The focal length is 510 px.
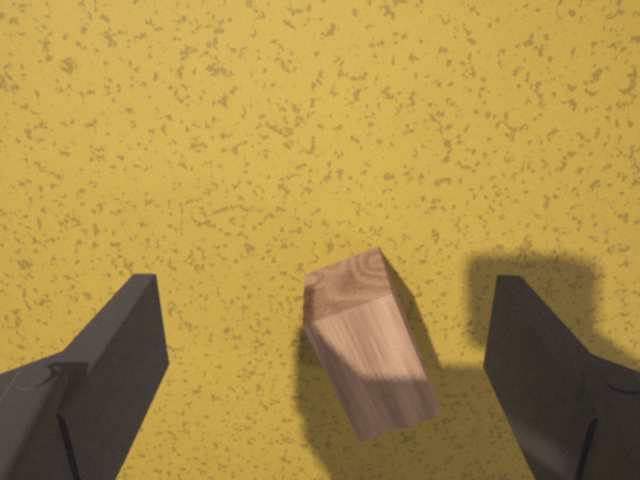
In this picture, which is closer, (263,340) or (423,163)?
(423,163)

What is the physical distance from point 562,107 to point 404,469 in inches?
7.68

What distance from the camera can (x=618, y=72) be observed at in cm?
19.4

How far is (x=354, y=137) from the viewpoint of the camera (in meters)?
0.203

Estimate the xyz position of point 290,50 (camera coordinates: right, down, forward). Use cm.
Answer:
(-1.1, -7.1, 19.0)

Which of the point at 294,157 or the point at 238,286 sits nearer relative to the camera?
the point at 294,157

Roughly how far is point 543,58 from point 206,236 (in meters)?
0.152

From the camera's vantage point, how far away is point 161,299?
230mm

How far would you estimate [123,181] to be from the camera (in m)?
0.209

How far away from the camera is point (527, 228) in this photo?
21.9 cm

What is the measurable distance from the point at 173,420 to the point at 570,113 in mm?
230

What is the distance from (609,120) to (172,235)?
184 millimetres

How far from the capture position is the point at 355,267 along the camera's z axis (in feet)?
0.695

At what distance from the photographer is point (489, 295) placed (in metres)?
0.231

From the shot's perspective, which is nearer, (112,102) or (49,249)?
(112,102)

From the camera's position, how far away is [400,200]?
0.213 meters

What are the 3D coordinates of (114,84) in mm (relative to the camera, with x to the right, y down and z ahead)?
(-78, -59, 194)
